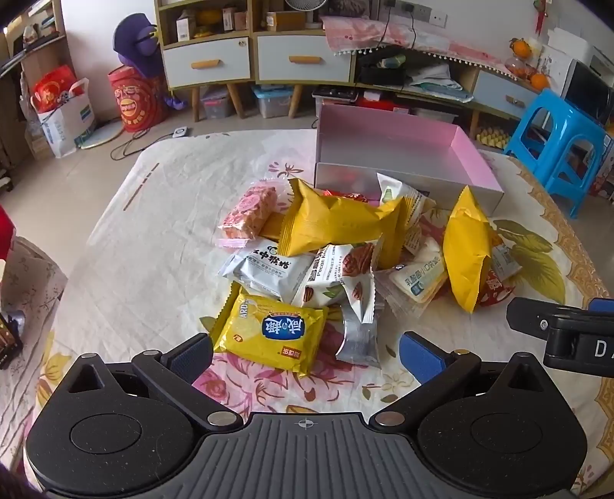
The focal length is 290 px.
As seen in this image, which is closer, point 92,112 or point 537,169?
point 537,169

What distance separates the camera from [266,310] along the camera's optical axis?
0.230m

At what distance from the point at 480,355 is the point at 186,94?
1408 millimetres

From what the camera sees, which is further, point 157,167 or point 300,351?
point 157,167

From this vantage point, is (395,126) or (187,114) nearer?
(395,126)

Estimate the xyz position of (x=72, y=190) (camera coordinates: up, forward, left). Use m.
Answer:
(0.331, 0.905, 1.027)

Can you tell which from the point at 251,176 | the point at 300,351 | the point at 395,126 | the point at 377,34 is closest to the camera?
the point at 300,351

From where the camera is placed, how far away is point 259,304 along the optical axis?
0.766 feet

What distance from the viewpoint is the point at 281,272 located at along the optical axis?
263 mm

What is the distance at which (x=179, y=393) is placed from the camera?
2.70 inches

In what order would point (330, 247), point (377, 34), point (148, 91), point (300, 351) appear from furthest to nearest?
point (148, 91), point (377, 34), point (330, 247), point (300, 351)

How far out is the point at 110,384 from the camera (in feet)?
0.211

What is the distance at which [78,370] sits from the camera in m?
0.068

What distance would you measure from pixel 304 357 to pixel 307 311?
3.9cm

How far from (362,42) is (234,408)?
1169 mm

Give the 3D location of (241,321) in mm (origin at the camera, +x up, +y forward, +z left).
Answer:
(-45, 226, 53)

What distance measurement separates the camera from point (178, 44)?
79.8cm

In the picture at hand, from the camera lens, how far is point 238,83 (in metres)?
1.025

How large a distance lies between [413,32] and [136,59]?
116.4 cm

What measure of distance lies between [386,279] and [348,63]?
1054 mm

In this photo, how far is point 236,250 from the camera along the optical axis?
28.9 cm

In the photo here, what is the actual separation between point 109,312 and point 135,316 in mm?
36

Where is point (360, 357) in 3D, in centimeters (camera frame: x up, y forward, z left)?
(-7.3, 21.7, -4.2)
